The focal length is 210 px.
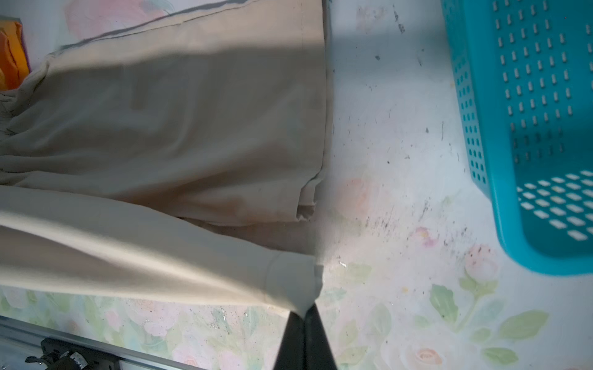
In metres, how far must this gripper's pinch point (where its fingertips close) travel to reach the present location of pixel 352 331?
0.249

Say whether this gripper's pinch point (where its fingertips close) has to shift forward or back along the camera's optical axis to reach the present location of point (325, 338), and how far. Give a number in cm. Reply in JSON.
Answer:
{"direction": "back", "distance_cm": 2.2}

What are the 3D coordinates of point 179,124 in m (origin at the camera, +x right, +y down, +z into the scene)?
(-0.167, -0.086, 0.288)

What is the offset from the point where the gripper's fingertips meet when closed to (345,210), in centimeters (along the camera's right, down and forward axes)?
(5.7, -2.7, 16.9)

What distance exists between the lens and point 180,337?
365 mm

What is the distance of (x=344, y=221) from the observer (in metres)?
0.266

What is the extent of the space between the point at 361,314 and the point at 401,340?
0.061 metres

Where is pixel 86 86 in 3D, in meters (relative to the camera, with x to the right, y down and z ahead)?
(-0.315, -0.145, 0.308)

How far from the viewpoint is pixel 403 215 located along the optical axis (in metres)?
0.250

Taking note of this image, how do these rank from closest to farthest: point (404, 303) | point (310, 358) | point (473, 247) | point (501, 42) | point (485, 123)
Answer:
point (310, 358) < point (485, 123) < point (501, 42) < point (473, 247) < point (404, 303)

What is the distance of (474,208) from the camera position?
0.766 feet

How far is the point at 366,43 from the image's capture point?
0.226 meters

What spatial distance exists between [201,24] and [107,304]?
18.80 inches

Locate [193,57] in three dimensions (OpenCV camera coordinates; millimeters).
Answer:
(-138, -161, 268)

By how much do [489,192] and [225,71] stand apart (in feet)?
0.950

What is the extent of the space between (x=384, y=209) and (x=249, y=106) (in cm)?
20.5

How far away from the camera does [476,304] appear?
251mm

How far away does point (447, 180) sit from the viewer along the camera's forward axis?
0.234m

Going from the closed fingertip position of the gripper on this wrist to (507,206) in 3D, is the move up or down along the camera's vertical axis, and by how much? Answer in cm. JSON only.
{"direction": "up", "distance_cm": 4.2}

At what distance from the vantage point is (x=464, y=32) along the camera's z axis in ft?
0.418

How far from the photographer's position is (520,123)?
0.686 ft

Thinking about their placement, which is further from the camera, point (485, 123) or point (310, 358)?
point (485, 123)

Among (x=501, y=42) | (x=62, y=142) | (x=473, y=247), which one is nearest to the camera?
(x=501, y=42)

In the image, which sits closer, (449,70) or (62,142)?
(449,70)

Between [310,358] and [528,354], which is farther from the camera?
[528,354]

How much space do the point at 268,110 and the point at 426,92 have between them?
0.178 m

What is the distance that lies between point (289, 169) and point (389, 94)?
0.137m
